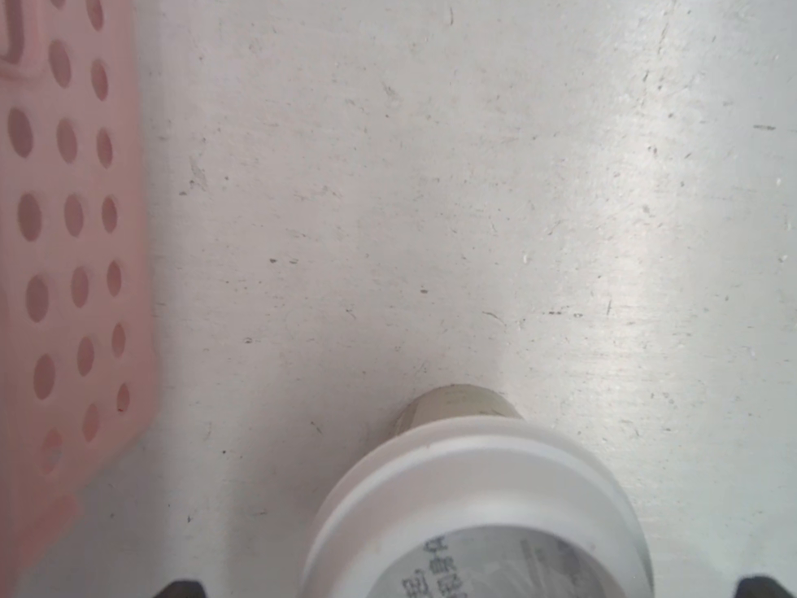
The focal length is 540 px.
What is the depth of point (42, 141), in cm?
10.7
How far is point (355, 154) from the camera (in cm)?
16.0
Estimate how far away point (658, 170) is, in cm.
16.7
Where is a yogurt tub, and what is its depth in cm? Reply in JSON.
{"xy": [524, 575], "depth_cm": 10.1}
